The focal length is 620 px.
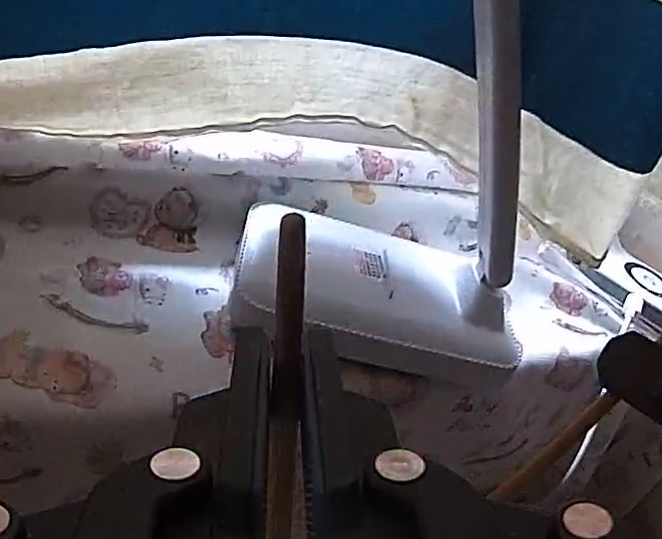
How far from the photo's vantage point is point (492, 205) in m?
0.24

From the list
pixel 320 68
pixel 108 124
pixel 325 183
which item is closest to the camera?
pixel 108 124

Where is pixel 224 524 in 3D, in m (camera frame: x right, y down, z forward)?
(-0.014, 0.035, 0.078)

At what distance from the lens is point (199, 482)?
0.262ft

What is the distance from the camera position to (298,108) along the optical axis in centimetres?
27.8

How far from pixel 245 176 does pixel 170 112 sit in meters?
0.05

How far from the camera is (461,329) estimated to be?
0.26m

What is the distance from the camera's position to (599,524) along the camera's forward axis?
7.1cm

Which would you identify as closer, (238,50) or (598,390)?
(238,50)

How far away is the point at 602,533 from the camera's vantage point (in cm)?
6.9

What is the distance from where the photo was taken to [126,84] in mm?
239

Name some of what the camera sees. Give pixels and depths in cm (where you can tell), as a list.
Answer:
- chopstick (289, 288)
- cloth-covered table (41, 277): 22.6 cm
- desk lamp (384, 304): 25.6 cm

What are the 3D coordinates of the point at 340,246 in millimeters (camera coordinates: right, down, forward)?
(4, -11, 282)

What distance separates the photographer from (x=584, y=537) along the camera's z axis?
0.225 ft

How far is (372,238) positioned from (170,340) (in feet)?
0.38

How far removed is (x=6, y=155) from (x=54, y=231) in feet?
0.13

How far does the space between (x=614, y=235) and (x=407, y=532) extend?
202 mm

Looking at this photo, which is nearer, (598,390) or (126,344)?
(126,344)
